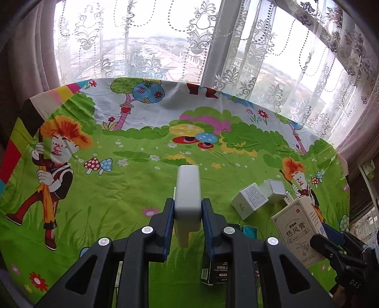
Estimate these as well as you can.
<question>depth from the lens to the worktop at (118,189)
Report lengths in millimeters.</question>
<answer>The camera is 221 mm from the worktop at (118,189).</answer>
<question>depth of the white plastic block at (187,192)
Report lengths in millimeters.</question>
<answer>The camera is 120 mm from the white plastic block at (187,192).</answer>
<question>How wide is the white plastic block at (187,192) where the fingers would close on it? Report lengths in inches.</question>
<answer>Something like 0.9 in.</answer>
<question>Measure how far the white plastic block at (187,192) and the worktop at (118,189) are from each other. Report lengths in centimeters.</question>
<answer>Best guess: 15.3 cm.</answer>
